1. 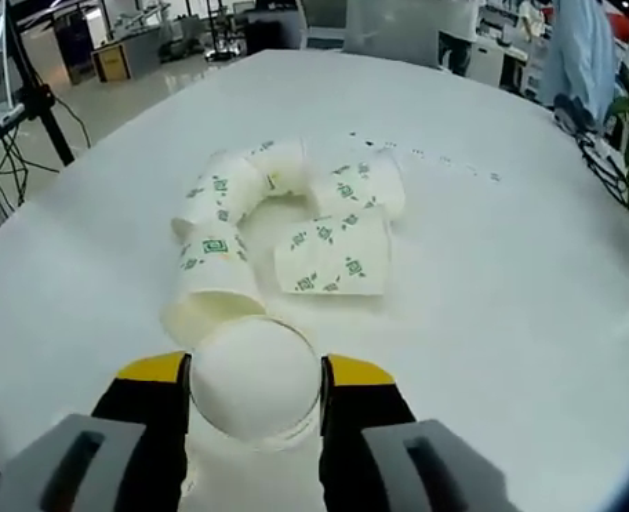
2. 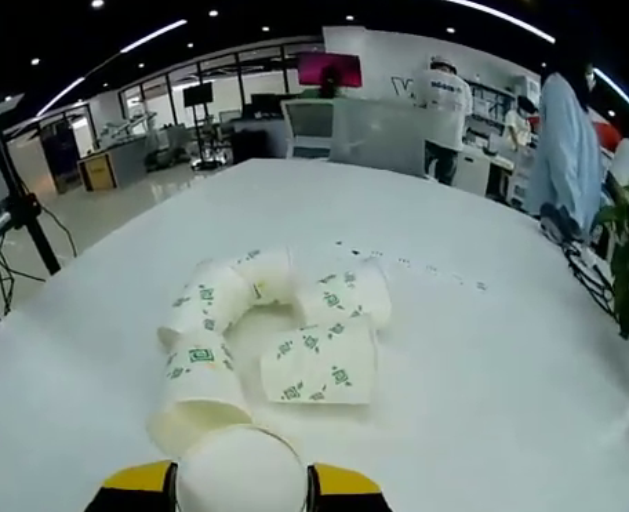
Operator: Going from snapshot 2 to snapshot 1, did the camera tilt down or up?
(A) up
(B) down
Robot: (B)
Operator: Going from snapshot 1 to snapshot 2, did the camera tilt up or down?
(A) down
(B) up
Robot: (B)
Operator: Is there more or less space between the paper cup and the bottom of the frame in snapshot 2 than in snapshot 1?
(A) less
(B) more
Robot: (A)
